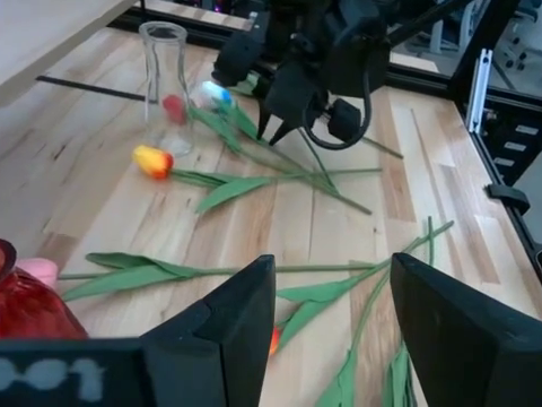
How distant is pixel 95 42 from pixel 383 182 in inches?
21.04

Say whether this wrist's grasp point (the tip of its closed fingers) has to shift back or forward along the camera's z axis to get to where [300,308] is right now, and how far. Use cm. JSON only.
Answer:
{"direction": "forward", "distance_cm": 21.9}

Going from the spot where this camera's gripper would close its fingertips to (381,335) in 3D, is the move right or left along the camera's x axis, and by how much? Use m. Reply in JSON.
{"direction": "right", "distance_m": 0.082}

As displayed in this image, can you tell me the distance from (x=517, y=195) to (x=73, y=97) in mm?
639

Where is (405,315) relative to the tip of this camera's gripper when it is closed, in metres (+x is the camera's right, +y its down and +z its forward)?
(0.015, 0.009, -0.017)

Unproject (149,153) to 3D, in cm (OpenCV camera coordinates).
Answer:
(-13.6, -5.7, 42.8)

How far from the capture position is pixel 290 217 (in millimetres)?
418

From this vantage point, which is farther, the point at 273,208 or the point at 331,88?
the point at 273,208

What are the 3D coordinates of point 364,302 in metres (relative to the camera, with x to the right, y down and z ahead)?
(0.091, 0.097, 0.350)

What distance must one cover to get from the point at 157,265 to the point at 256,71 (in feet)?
0.845

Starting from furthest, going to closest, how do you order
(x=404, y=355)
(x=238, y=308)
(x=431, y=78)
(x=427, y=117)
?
(x=431, y=78)
(x=427, y=117)
(x=404, y=355)
(x=238, y=308)

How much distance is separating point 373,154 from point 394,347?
0.293 meters

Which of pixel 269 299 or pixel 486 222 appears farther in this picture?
pixel 486 222

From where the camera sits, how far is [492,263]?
40.7cm

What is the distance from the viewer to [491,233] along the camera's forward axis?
443 mm

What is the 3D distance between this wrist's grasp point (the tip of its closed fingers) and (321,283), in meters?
0.260

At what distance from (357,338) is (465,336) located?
27.8 centimetres

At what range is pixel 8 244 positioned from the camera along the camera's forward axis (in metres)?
0.223

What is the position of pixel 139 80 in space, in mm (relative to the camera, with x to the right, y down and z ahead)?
(-200, -187, 579)

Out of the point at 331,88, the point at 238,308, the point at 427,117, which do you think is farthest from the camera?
the point at 427,117

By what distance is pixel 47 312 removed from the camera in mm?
255

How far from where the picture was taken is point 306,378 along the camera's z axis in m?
0.294

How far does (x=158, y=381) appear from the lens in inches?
1.47

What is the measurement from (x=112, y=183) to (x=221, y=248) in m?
0.148

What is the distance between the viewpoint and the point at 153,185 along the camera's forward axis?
0.424 metres

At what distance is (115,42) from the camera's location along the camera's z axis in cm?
65.6
